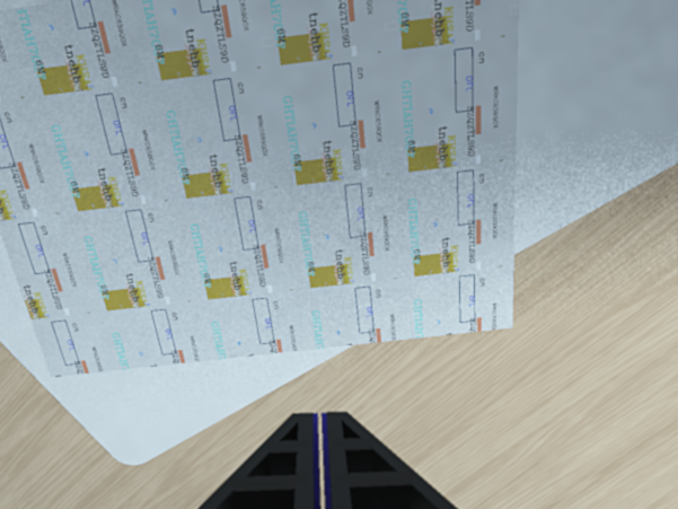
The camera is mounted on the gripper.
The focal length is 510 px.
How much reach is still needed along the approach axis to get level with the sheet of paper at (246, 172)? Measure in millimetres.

184 mm.

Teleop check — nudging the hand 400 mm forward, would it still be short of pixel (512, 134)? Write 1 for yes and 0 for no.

0

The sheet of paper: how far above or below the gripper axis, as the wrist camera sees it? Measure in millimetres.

I'd say 23 mm up.

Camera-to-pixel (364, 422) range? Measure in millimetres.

Roughly 343 mm from the viewpoint.

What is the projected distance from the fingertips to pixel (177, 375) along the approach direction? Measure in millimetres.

Around 180 mm forward.

